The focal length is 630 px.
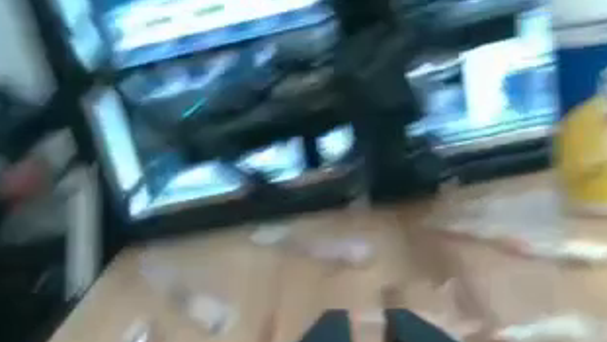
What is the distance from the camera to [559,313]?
448 millimetres

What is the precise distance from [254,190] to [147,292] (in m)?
0.21

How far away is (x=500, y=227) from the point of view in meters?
0.60

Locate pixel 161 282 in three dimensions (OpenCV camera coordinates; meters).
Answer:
(-0.149, 0.117, 0.658)

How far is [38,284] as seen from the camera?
0.83 m

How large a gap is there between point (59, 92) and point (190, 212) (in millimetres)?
206

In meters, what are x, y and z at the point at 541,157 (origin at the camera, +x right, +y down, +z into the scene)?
(0.281, -0.015, 0.745)

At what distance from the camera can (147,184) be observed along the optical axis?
881mm

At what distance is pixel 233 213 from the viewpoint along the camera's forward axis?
2.591 feet

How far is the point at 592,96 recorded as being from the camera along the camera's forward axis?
1.830 feet

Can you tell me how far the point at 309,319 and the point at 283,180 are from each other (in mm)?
331

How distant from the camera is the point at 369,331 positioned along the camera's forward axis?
48.0 cm

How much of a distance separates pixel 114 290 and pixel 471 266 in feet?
1.21

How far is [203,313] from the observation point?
0.56 meters

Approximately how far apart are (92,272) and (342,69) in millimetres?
385

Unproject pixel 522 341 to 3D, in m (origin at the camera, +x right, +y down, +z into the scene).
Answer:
(0.151, 0.117, 0.427)

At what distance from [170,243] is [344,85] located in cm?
31.8

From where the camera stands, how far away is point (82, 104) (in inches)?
29.56
